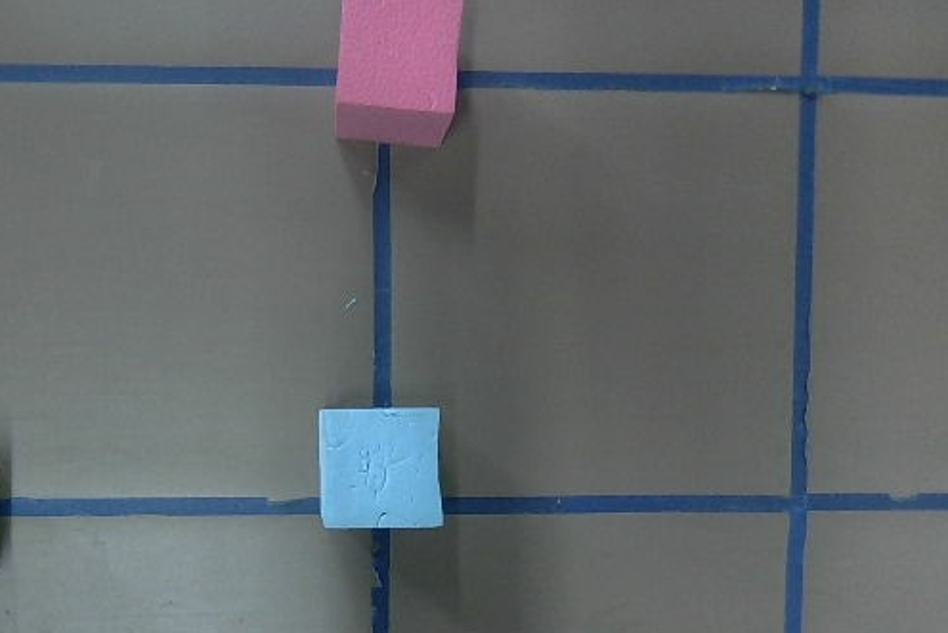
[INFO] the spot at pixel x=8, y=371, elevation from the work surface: 0.0 in
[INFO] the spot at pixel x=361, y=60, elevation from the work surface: 2.3 in
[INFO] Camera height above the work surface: 19.7 in
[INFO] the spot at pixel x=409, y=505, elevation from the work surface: 2.4 in
